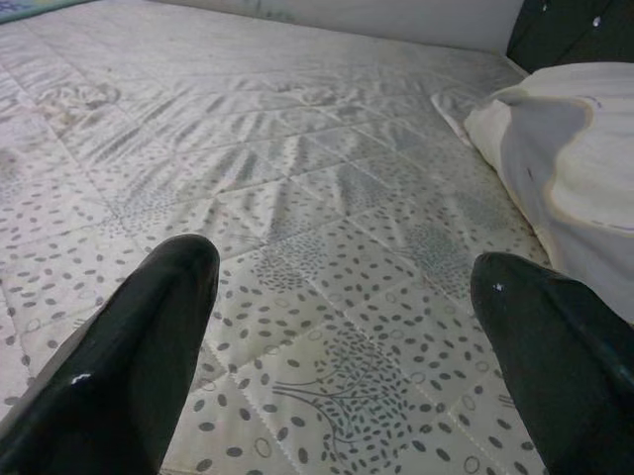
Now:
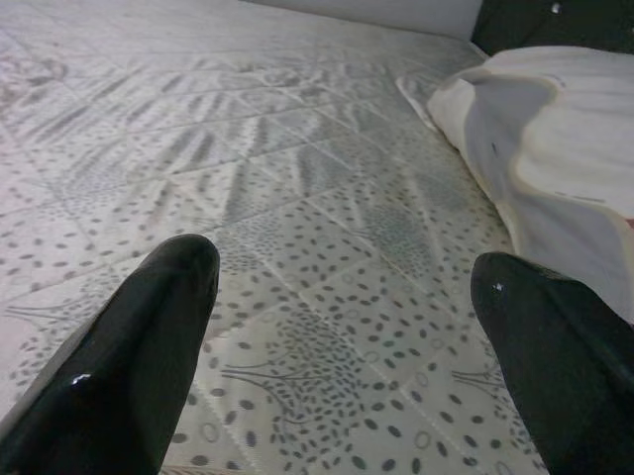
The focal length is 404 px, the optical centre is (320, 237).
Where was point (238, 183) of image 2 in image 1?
[281, 202]
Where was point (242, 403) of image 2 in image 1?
[293, 419]
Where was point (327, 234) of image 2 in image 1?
[369, 253]
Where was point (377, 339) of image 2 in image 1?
[423, 360]
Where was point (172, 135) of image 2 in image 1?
[218, 154]
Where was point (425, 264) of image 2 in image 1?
[467, 285]
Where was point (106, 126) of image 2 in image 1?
[156, 146]
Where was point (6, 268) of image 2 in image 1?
[73, 282]
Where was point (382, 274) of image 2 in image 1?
[425, 294]
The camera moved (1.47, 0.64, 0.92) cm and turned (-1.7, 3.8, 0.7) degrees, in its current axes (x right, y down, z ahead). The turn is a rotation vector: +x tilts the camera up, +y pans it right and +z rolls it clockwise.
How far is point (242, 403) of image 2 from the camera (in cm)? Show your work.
Same point in image 1: (293, 419)
Lens distortion: small
Without the rotation = (293, 419) rotated by (1.7, -3.8, -0.7) degrees = (269, 406)
Parallax in x = 269 − 242 = 27 px
Pixels from centre = 269 − 320 = -51 px
Depth = (focal length × move right − pixels from centre × move ahead) ÷ parallax = (404 × 1.47 − (-51) × 0.92) ÷ 27 = (593.88 − (-46.92)) ÷ 27 = 640.8 ÷ 27 = 23.7 cm
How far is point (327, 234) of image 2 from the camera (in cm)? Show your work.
Same point in image 1: (369, 253)
Lens distortion: small
Without the rotation = (369, 253) rotated by (1.7, -3.8, -0.7) degrees = (342, 241)
Parallax in x = 342 − 327 = 15 px
Pixels from centre = 342 − 320 = 22 px
Depth = (focal length × move right − pixels from centre × move ahead) ÷ parallax = (404 × 1.47 − 22 × 0.92) ÷ 15 = (593.88 − 20.24) ÷ 15 = 573.64 ÷ 15 = 38.2 cm
